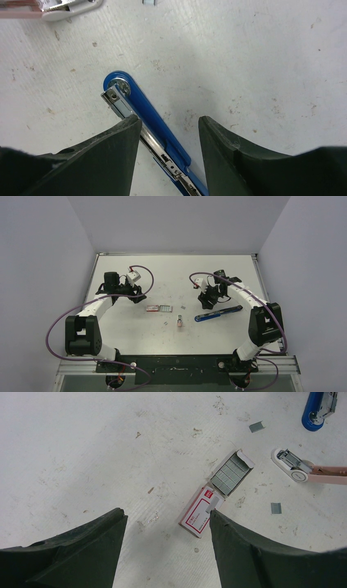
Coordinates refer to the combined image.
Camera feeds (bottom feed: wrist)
Q1. Measure the sideways offset of the staples at (x=229, y=471) from the jaws. A rough figure will do.
A1. It comes to 4 inches right.

Q2. Along the approach direction, how far must the gripper still advance to reach the staples at (x=229, y=471)? A rough figure will do.
A2. Approximately 5 inches.

